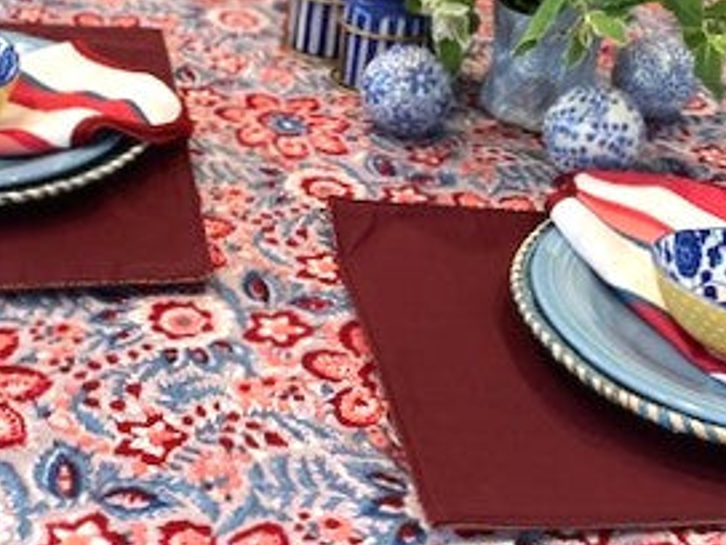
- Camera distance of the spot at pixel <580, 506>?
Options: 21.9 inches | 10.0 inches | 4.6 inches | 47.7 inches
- 47.7 inches
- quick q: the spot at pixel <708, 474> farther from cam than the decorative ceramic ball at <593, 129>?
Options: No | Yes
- No
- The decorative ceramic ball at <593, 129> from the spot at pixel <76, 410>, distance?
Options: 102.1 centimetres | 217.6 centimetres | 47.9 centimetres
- 47.9 centimetres
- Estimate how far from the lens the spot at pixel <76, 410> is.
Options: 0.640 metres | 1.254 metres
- 1.254 metres
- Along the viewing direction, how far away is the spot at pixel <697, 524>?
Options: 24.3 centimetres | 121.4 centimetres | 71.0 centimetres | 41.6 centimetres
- 121.4 centimetres
